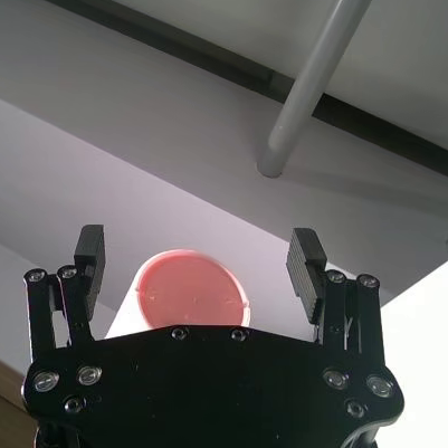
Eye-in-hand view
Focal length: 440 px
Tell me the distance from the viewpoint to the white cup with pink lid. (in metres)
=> around 0.170 m
